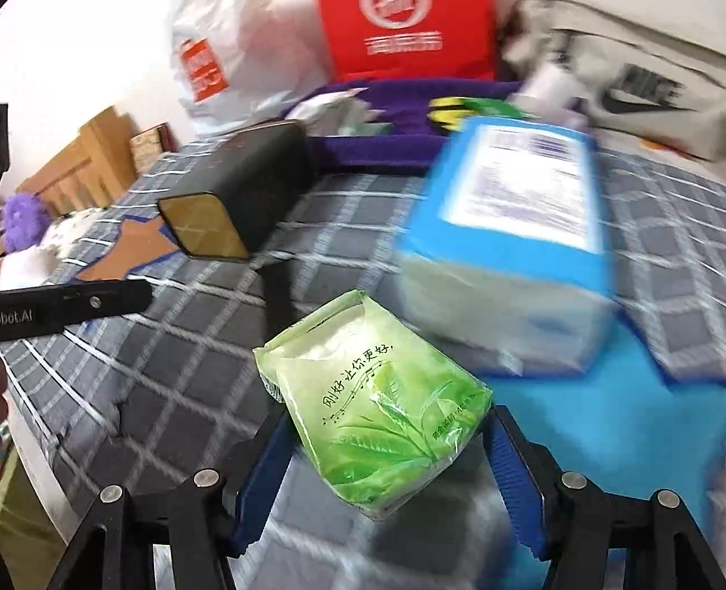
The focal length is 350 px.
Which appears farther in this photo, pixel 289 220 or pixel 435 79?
pixel 435 79

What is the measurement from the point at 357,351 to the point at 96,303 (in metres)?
0.133

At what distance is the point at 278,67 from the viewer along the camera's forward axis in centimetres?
40.9

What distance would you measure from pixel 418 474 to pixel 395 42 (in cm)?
48.3

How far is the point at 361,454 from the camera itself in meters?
0.094

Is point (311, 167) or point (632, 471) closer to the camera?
point (632, 471)

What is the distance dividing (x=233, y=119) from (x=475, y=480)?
1.831 feet

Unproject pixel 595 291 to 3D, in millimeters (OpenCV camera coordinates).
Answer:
(85, -3, 107)

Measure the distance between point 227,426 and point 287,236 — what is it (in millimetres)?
147

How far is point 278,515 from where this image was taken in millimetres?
125

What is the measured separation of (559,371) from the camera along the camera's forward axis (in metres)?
0.141

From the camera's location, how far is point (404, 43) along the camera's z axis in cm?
37.0

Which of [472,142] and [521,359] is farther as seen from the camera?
[472,142]

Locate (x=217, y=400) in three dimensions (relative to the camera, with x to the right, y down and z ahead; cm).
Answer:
(-8.0, 5.5, 17.0)

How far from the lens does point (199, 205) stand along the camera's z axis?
0.215 metres

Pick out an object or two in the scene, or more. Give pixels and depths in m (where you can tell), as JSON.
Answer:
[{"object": "checked blanket", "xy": [694, 252]}, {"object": "green tissue pack", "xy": [378, 416], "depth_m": 0.100}]

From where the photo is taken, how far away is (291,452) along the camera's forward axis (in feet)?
0.332

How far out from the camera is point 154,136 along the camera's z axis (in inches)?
28.57
